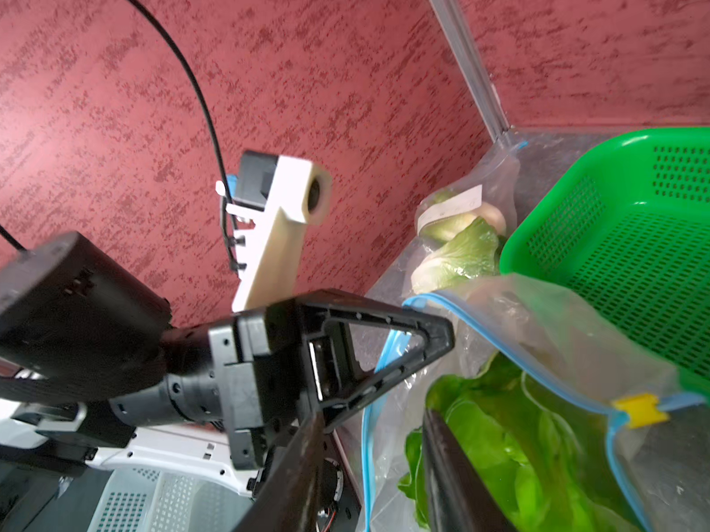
Say whether the arm needs to shift left or right to align with the perforated plastic basket near [547, 228].
right

Suppose you drive the end effector forward by 9 inches. Would you still come up short of the perforated plastic basket near [547, 228]?
yes

